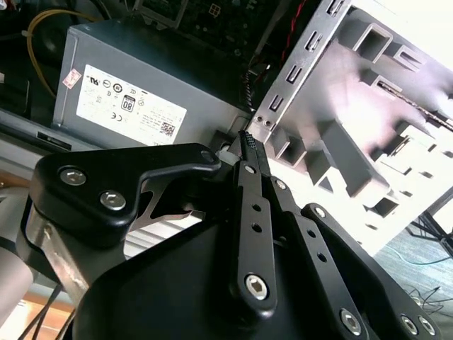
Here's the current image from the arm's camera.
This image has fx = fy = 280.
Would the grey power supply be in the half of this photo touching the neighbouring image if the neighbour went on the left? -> Yes.
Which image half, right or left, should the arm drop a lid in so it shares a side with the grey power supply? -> Left.
